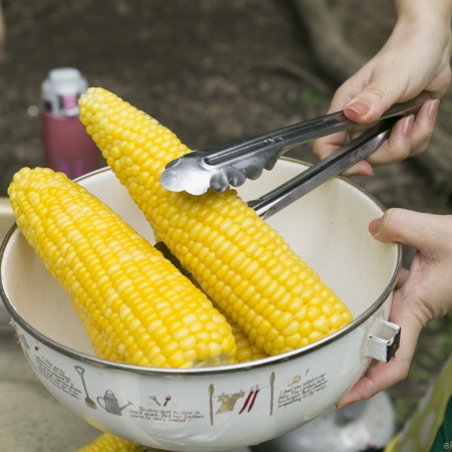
How long is the corn on the cob at (214,235)? Give it in centimetres. Leave out the unit.
19.4
Width of the corn on the cob at (214,235) please. Give it in centimetres. Leave out the unit.
5.0
The corn on the cob at (214,235) vs the pink thermos at (66,125), which is nearer the lens?
corn on the cob
teleop here, will the thermos cap at (62,91) fit between the pads at 3.8 centimeters open? True or false?
False
How far should the jaws open to grab the metal tongs at (269,153)? Give it in centimetres. Leave out the unit.
4.2
Can you measure the thermos cap at (62,91) to the corn on the cob at (214,235)? Give it in centimetres. Leave out the unit.
41.4
As seen in the photo, which lies farther from the camera: the metal tongs at (269,153) or the thermos cap at (62,91)?
thermos cap
